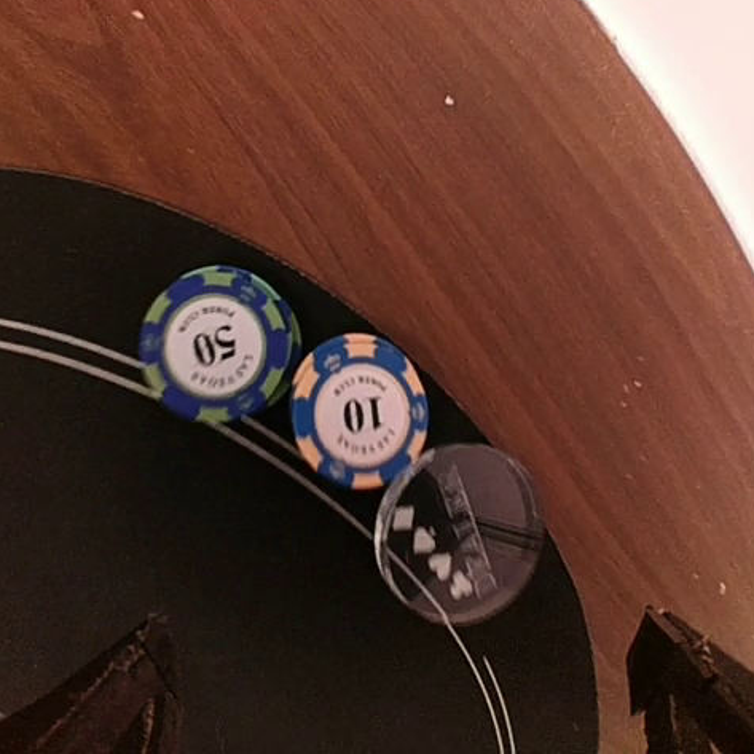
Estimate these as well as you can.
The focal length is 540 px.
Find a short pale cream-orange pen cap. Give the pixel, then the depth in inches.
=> I don't see a short pale cream-orange pen cap.
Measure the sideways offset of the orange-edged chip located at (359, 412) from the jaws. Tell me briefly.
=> Should be 0.5 in left.
